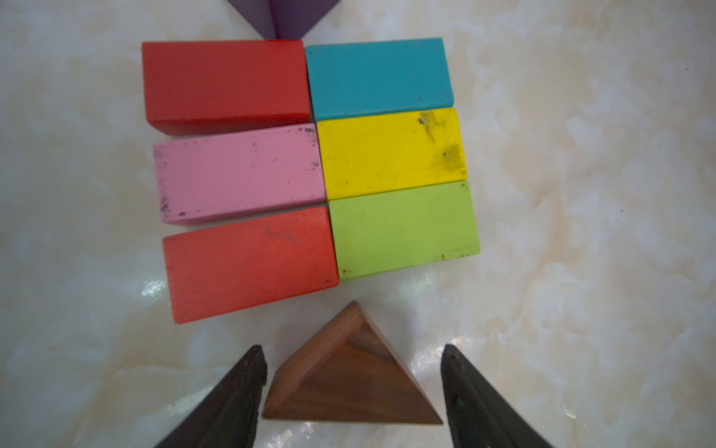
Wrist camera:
<question>What is the Euclidean distance between the purple wedge at pixel (278, 15) and the brown wedge at pixel (349, 383)?</question>
<answer>It's about 12.6 cm.</answer>
<question>Need to know how long the rectangle at pixel (310, 170) is before moving on.</question>
<answer>5.9 cm or so.</answer>
<question>What's the camera's distance to the purple wedge at pixel (278, 15)?</question>
<answer>The camera is 9.5 cm from the purple wedge at pixel (278, 15).</answer>
